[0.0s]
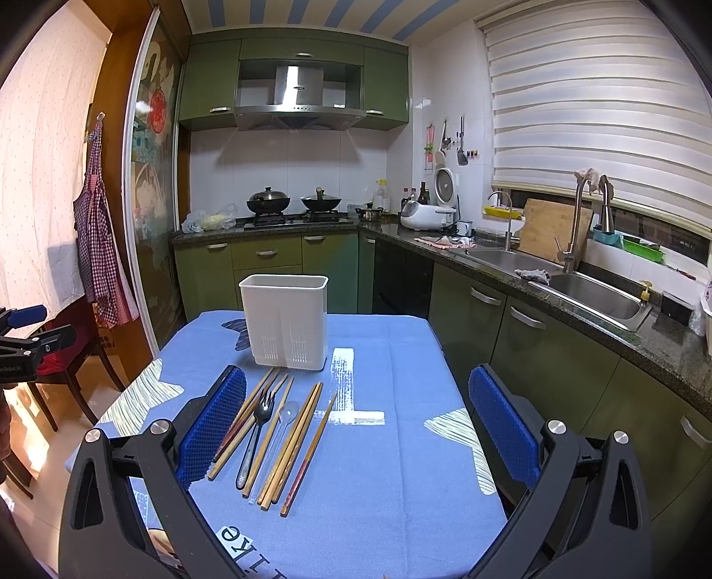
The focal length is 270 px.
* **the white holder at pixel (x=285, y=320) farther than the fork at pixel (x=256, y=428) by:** 109 millimetres
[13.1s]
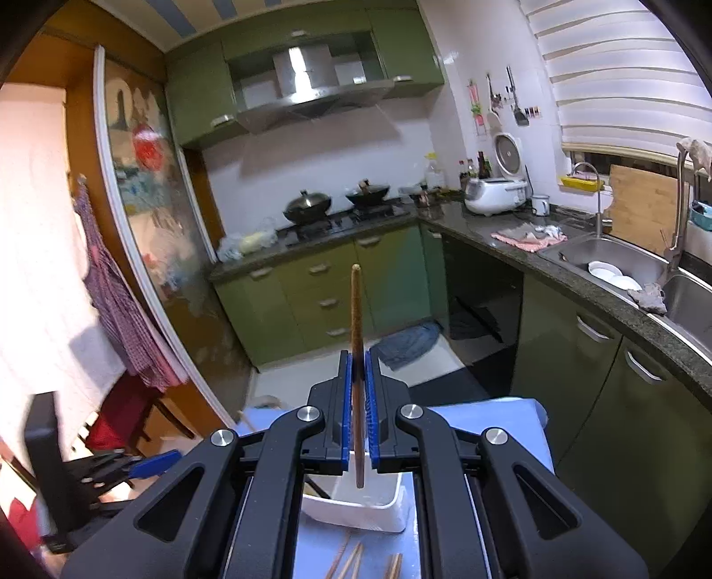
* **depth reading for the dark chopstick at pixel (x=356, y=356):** 117 millimetres
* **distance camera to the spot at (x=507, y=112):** 1072 millimetres
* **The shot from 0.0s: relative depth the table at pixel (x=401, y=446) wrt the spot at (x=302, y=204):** -1903 millimetres
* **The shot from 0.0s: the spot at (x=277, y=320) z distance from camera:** 442 millimetres
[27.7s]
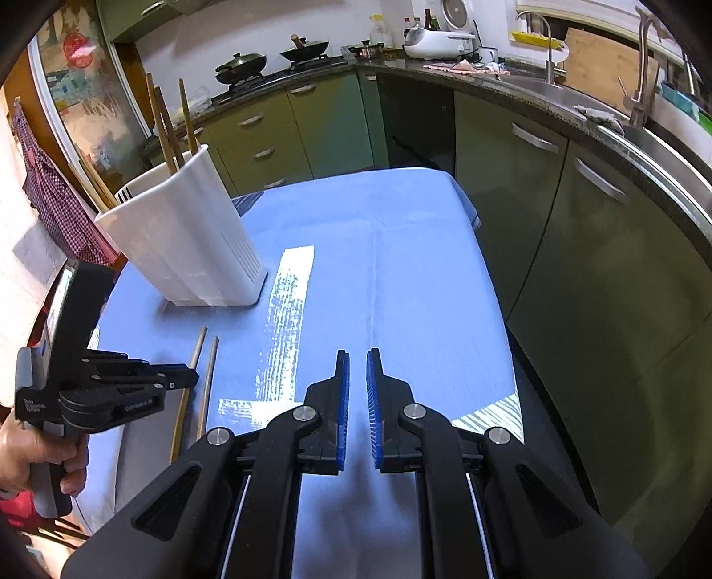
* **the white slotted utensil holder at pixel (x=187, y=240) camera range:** 194 millimetres
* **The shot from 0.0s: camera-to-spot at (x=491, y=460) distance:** 804 millimetres
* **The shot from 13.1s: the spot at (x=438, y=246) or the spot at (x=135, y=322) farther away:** The spot at (x=438, y=246)
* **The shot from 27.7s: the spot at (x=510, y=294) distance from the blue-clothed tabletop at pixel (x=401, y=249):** 684 millimetres
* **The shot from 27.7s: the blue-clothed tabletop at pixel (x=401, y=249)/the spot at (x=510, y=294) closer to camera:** The blue-clothed tabletop at pixel (x=401, y=249)
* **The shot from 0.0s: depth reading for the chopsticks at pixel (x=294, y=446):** 311 millimetres
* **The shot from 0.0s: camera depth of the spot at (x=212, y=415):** 80 millimetres
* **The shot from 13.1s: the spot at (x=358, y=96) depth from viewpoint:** 1388 millimetres
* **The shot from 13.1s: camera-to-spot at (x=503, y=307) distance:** 931 millimetres
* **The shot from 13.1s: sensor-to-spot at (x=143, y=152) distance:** 921 millimetres
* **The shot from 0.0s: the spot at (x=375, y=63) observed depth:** 1596 millimetres
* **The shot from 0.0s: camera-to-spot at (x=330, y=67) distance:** 1595 millimetres
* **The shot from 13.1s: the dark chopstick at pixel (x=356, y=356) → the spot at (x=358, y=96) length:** 1784 millimetres
